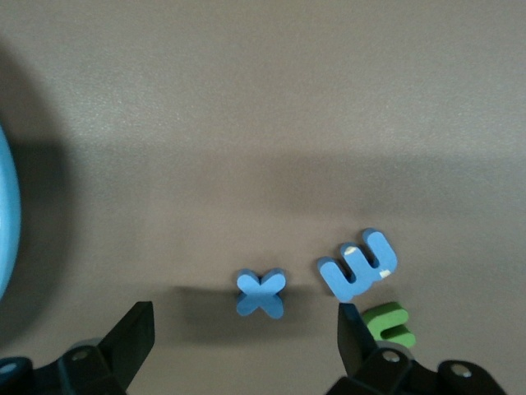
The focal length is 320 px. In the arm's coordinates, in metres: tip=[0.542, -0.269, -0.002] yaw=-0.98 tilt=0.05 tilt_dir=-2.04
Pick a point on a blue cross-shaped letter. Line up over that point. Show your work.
Blue cross-shaped letter: pixel (258, 292)
Spot straight below the gripper: (246, 316)
Gap right in the image ≈ 0.007 m
Gap up in the image ≈ 0.016 m
Image right, in the arm's axes = (cos(yaw), sin(yaw)) = (cos(-0.98), sin(-0.98)) = (0.557, -0.830)
Image up, in the arm's axes = (-sin(yaw), cos(yaw)) = (0.830, 0.557)
Move = gap right × image right + gap up × image up = 0.007 × (0.557, -0.830) + 0.016 × (0.830, 0.557) = (0.017, 0.003) m
New position = tip + move = (0.542, -0.269) + (0.017, 0.003) = (0.559, -0.266) m
Length of the move = √(0.017² + 0.003²) = 0.017 m
Already lined up (within 0.02 m)? 0.017 < 0.02, so yes
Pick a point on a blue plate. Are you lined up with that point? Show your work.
Blue plate: pixel (10, 193)
Spot straight below the gripper: (246, 316)
Gap right in the image ≈ -0.093 m
Gap up in the image ≈ 0.072 m
Image right, in the arm's axes = (cos(yaw), sin(yaw)) = (cos(-0.98), sin(-0.98)) = (0.557, -0.830)
Image up, in the arm's axes = (-sin(yaw), cos(yaw)) = (0.830, 0.557)
Move = gap right × image right + gap up × image up = -0.093 × (0.557, -0.830) + 0.072 × (0.830, 0.557) = (0.008, 0.117) m
New position = tip + move = (0.542, -0.269) + (0.008, 0.117) = (0.550, -0.152) m
Length of the move = √(0.008² + 0.117²) = 0.117 m
Lined up (within 0.02 m)? 0.117 ≥ 0.02, so no
